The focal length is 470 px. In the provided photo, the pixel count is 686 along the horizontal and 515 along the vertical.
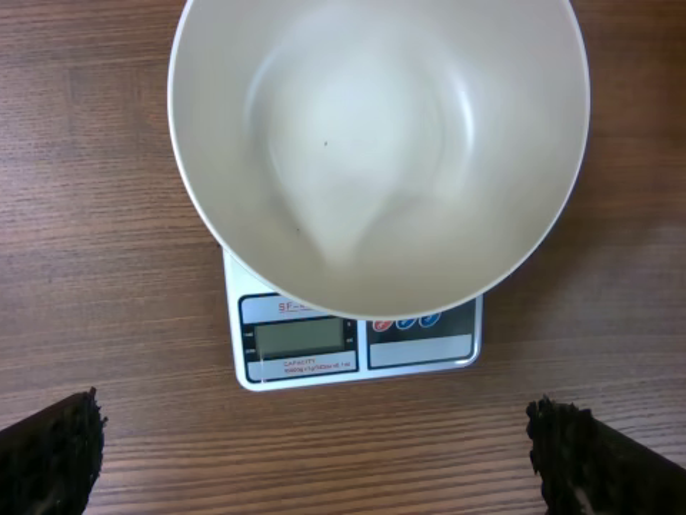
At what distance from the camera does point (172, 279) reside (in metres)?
0.28

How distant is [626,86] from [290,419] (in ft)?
1.01

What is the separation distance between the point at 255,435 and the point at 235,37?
0.23 m

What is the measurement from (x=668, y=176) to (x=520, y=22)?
0.19 metres

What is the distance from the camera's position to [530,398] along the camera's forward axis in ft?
1.05

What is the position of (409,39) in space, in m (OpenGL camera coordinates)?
(0.034, 0.111, -0.237)

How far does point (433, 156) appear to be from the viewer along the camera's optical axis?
0.25 meters

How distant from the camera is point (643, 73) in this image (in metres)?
0.30

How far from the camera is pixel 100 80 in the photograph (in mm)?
257

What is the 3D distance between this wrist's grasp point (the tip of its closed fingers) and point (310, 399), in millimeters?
212

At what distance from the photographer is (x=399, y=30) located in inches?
9.23

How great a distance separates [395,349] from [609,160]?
0.19 meters

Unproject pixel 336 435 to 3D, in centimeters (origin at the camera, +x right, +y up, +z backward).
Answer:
(-0.4, -11.7, -30.4)

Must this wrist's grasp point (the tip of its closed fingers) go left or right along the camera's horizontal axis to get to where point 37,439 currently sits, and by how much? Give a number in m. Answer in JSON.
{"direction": "left", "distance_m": 0.046}

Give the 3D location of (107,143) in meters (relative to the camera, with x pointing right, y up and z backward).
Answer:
(-0.135, 0.065, -0.261)

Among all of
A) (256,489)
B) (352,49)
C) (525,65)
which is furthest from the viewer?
(256,489)

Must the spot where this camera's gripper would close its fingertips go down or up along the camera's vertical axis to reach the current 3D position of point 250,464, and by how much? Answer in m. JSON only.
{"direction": "down", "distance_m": 0.100}

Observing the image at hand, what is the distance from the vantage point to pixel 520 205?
213 millimetres

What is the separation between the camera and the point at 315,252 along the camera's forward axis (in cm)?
23.6

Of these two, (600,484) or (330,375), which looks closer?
(600,484)

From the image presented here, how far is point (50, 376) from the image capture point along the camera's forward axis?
0.892 feet

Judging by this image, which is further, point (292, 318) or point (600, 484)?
point (292, 318)

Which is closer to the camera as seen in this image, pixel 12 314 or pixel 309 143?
pixel 309 143

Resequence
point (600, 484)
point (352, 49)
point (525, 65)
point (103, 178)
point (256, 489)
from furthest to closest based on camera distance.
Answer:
point (256, 489)
point (103, 178)
point (352, 49)
point (525, 65)
point (600, 484)

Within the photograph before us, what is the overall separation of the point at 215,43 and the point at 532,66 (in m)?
0.14

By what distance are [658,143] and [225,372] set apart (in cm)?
32.1

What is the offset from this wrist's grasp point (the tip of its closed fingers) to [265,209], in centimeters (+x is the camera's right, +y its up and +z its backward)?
(-3.5, 5.8, -13.3)
